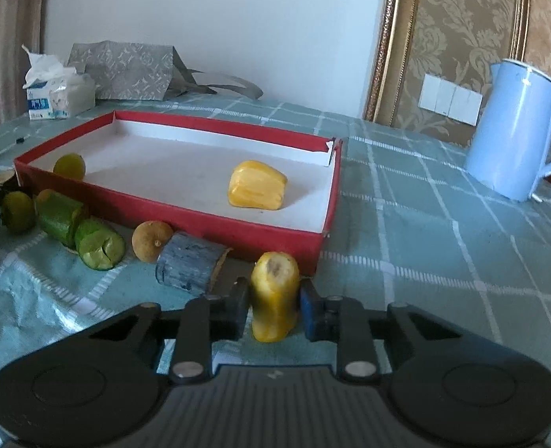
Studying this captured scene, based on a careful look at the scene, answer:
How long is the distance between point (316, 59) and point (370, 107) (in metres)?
0.21

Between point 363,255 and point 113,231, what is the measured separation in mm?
183

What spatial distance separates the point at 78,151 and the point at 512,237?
0.56 metres

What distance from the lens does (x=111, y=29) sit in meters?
0.72

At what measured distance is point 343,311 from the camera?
0.286 ft

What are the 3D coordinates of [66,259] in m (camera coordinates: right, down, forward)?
(-0.151, 0.027, 0.173)

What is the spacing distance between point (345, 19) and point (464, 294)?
0.74 m

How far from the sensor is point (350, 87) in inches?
28.68

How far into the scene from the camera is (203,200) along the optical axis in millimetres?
257

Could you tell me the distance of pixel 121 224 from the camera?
20.6 cm

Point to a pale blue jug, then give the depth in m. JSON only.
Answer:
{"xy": [520, 129], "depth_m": 0.344}

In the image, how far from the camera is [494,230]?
0.29 m

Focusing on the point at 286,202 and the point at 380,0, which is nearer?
the point at 286,202

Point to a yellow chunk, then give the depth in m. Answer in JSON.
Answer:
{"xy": [275, 295], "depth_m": 0.122}

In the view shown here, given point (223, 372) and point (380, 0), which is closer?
point (223, 372)

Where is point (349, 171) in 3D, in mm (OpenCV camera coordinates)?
(93, -65, 355)

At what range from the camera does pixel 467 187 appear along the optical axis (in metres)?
0.38

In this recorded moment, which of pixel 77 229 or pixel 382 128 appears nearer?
pixel 77 229

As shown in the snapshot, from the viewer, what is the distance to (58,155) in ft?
0.91
